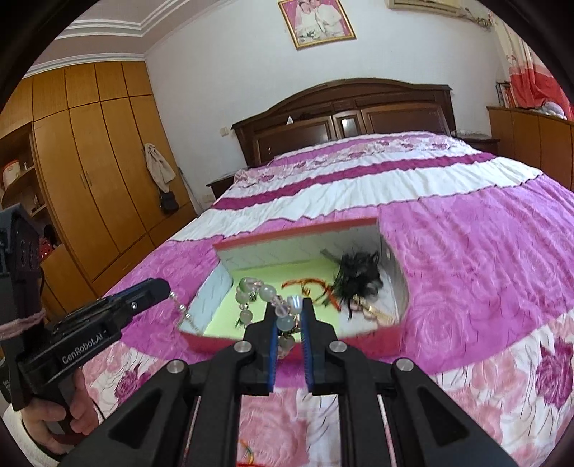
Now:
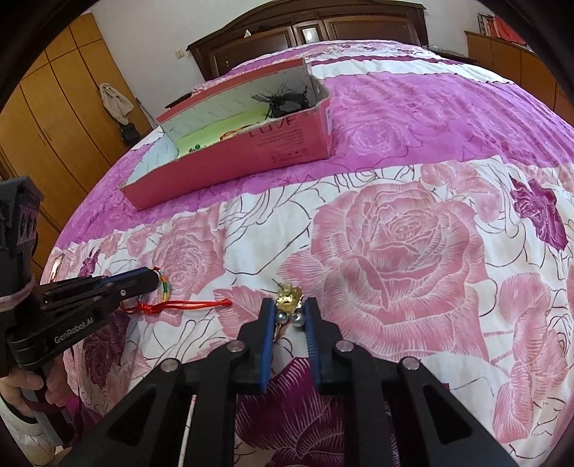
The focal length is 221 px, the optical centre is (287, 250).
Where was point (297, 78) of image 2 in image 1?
[369, 237]
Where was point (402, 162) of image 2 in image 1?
[459, 364]
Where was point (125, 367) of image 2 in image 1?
out of view
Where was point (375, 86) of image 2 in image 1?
[433, 234]
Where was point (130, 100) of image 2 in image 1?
[173, 169]
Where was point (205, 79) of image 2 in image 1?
[247, 164]
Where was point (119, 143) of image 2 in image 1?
[157, 209]
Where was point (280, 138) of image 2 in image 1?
[362, 344]
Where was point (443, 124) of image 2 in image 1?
[496, 297]
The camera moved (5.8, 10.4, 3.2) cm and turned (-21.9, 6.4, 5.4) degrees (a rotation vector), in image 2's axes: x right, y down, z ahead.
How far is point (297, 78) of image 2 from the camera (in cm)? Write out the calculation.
Match in image 1: (369, 237)
Lens distortion: too large to triangulate
Estimated depth ≈ 23.9 cm
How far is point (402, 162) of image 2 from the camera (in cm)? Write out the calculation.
Match in image 1: (459, 364)
Lens distortion: too large to triangulate
Estimated depth ≈ 15.5 cm
